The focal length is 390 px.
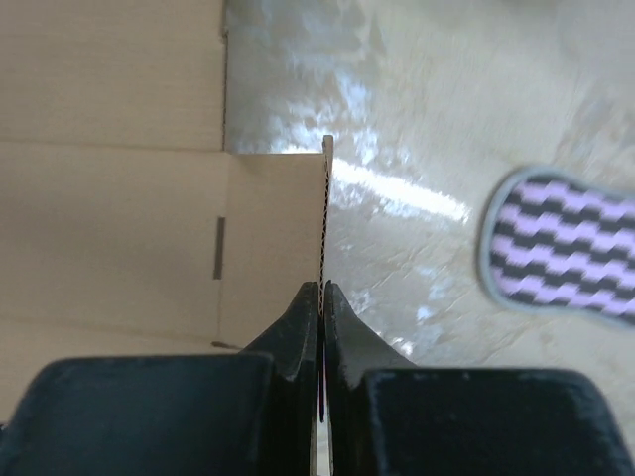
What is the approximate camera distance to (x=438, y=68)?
0.239m

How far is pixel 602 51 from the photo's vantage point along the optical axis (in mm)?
250

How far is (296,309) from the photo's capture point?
11.3 cm

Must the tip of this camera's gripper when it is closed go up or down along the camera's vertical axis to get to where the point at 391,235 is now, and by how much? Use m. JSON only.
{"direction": "up", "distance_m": 0.023}

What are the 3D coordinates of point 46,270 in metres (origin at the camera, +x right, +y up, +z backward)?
(-0.156, -0.015, -0.215)

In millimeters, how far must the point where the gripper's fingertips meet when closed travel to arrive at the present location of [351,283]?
97

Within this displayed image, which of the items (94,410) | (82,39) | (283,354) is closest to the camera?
(94,410)

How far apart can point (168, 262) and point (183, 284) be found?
1.4cm

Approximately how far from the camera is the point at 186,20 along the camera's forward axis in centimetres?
20.8

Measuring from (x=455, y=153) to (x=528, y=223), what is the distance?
0.062 meters

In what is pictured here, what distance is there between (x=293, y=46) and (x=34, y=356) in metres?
0.233

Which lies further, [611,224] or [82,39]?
[611,224]

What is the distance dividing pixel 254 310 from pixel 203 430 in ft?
0.610

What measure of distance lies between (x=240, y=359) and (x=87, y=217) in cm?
21.9

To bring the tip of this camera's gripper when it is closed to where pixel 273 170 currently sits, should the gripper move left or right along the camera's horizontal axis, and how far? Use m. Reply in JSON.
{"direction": "left", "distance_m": 0.026}

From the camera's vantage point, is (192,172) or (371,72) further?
(371,72)

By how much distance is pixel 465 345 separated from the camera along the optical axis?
10.15 inches

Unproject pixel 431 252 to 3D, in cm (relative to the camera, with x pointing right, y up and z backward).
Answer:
(6.7, -0.5, -24.9)

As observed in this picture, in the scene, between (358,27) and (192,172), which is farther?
(358,27)

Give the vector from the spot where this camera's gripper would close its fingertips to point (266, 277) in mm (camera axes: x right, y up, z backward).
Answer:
(-30, 0, -61)

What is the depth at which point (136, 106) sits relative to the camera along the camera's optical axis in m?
0.210

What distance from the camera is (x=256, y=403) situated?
0.112 ft

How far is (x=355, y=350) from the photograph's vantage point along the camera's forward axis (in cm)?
8.2

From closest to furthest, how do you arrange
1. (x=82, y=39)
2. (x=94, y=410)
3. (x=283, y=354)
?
(x=94, y=410)
(x=283, y=354)
(x=82, y=39)

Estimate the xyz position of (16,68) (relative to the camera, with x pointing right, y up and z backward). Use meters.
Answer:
(-0.167, 0.095, -0.209)

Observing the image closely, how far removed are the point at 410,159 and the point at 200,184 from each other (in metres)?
0.126

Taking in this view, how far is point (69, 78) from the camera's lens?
20.9 centimetres
